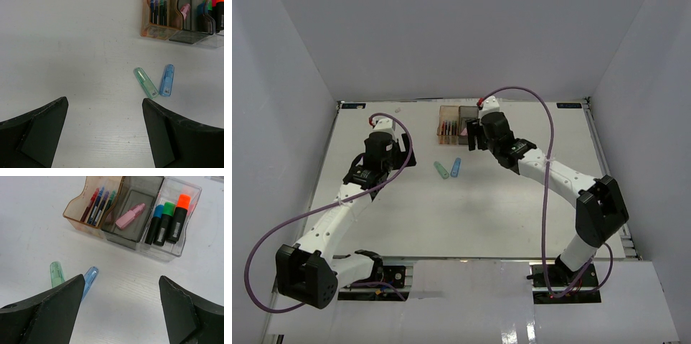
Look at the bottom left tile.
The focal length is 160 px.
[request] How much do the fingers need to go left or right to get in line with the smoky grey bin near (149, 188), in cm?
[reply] Best guess: 5.7 centimetres right.
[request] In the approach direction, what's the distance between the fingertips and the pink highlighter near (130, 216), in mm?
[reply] 224 millimetres or so.
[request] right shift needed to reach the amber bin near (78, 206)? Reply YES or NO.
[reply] NO.
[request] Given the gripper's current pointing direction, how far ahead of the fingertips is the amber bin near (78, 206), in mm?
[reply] About 228 millimetres along the axis.
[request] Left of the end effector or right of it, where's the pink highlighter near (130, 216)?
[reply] Right.
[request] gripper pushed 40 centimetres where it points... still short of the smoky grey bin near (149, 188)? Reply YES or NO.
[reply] NO.
